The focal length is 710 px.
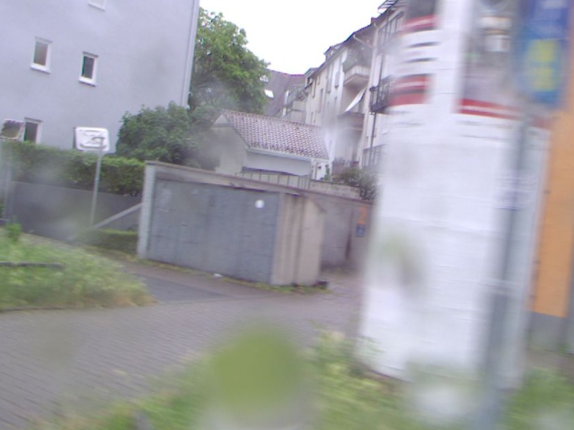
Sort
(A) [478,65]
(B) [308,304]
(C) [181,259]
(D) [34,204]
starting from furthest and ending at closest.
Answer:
(D) [34,204], (C) [181,259], (B) [308,304], (A) [478,65]

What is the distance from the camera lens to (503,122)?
5292 mm

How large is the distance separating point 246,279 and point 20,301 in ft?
16.2

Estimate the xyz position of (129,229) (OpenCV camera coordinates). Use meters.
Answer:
(-3.58, 0.32, 16.61)

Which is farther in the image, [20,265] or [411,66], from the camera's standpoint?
[20,265]

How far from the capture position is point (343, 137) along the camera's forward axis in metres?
52.5

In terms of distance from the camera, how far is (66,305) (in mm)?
8351

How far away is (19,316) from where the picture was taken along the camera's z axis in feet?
24.8

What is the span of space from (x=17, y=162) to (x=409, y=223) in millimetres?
15293

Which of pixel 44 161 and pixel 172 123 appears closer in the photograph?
pixel 44 161

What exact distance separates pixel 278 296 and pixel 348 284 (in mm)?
4186

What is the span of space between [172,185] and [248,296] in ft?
12.7

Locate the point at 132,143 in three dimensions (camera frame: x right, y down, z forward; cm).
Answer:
(-549, -246, 2604)

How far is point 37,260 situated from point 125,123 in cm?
1755

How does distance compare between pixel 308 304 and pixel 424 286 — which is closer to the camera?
pixel 424 286

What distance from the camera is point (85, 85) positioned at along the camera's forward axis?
27109 millimetres

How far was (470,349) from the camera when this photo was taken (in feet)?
17.4

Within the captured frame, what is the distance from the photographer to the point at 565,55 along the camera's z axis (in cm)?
330

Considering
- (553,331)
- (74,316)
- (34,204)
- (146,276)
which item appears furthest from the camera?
(34,204)

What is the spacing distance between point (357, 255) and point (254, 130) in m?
22.0

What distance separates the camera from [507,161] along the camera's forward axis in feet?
17.4

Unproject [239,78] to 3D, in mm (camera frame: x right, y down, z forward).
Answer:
(-3333, -9511, 52002)

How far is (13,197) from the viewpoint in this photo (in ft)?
61.2
